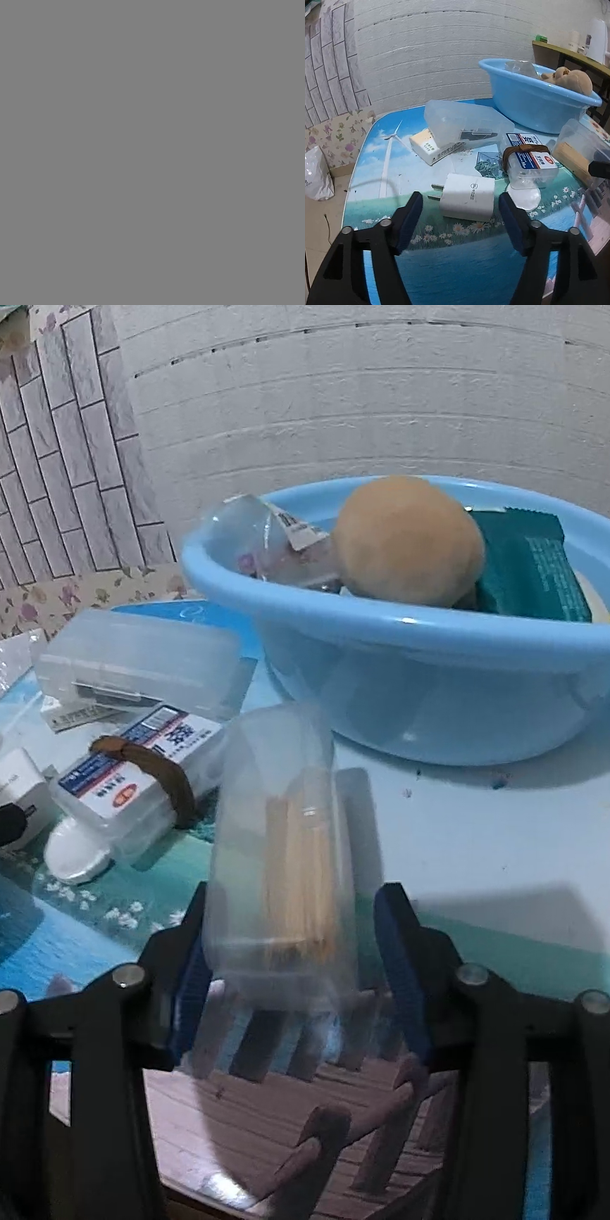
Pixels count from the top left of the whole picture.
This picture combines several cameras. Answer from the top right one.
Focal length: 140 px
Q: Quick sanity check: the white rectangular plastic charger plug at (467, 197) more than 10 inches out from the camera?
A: Nope
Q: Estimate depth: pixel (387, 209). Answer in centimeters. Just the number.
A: 13.3
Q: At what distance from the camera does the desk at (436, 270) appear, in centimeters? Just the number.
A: 9.0
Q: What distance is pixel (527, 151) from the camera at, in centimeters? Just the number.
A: 14.4
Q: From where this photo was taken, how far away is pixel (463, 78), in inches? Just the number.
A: 25.8
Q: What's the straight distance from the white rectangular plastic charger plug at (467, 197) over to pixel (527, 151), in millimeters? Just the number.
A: 83
